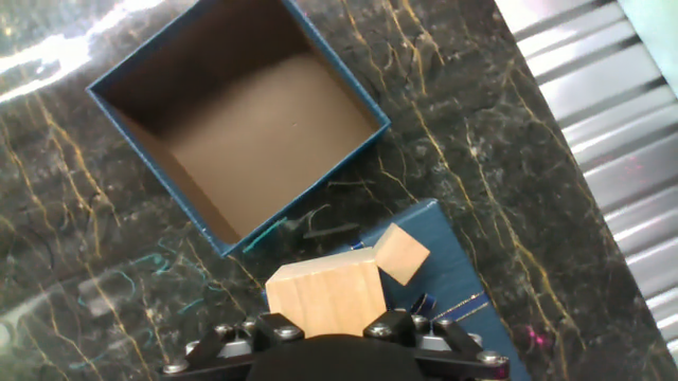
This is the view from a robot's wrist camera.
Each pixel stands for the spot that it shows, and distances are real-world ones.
Between the spot at (x=173, y=175) and the spot at (x=30, y=268), the distance is 6.0 inches.
The depth of the spot at (x=563, y=72) is 15.4 inches.
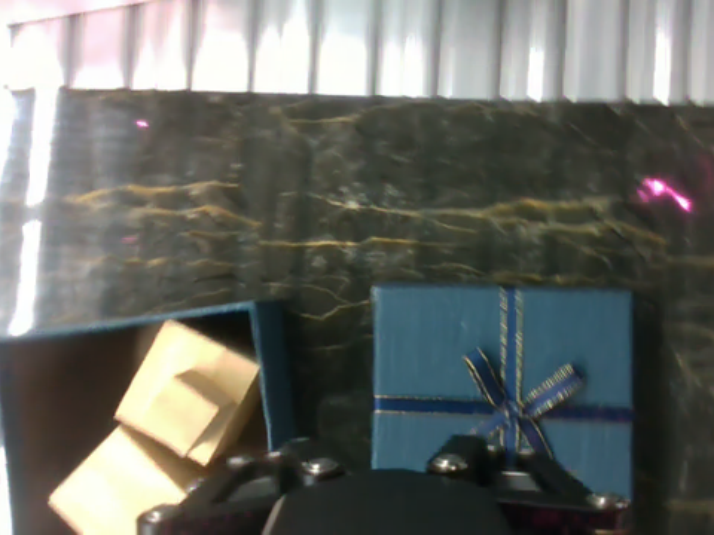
Between the spot at (x=473, y=351) and the spot at (x=18, y=507), the distance is 10.2 inches.
The depth of the spot at (x=505, y=66) is 16.7 inches.
